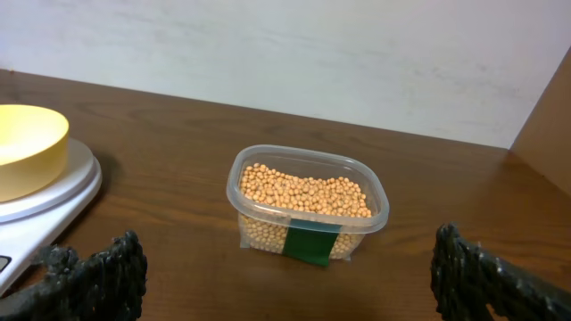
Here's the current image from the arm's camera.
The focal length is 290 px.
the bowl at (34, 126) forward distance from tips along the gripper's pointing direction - 21.8 centimeters
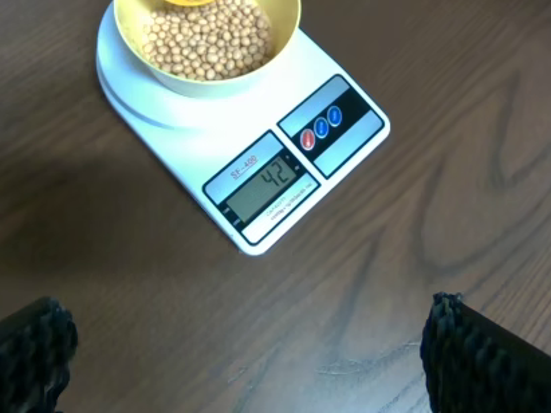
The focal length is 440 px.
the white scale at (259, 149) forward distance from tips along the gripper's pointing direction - 22.1 centimeters
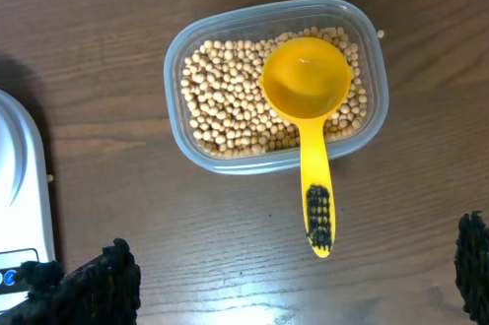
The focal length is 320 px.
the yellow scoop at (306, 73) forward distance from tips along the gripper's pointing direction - 17.8 centimeters
